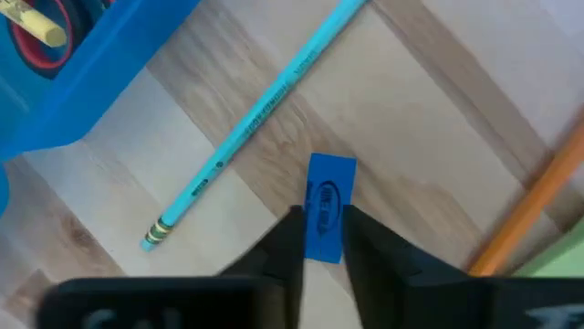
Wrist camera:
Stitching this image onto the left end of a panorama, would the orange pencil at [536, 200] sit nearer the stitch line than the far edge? Yes.
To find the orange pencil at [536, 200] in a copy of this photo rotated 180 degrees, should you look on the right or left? Left.
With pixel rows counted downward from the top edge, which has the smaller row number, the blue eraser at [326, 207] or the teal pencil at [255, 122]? The teal pencil.
